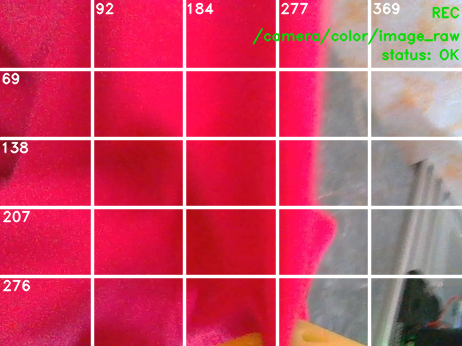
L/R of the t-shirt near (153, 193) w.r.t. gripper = Left.
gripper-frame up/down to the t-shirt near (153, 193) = Up by 0.2 centimetres.
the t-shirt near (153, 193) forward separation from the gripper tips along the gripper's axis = 9.7 centimetres.
